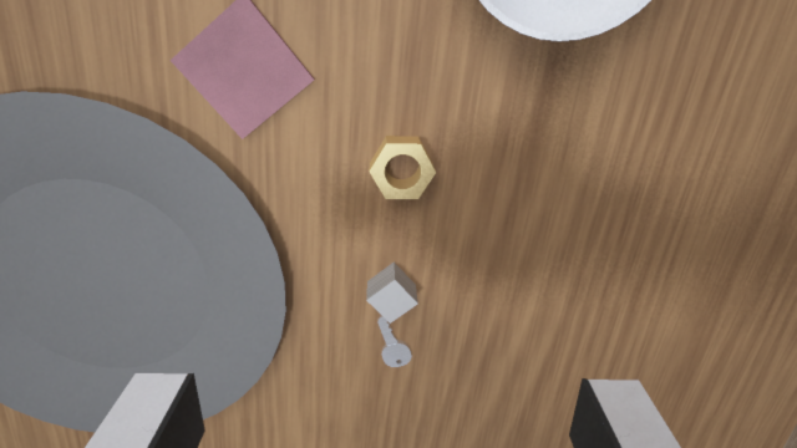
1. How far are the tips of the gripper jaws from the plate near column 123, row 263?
24 centimetres
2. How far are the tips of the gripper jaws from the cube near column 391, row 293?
17 centimetres
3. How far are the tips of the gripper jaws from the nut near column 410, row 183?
17 centimetres
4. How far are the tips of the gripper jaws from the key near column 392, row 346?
21 centimetres
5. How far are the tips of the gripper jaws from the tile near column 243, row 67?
20 centimetres
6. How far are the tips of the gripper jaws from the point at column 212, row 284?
22 centimetres
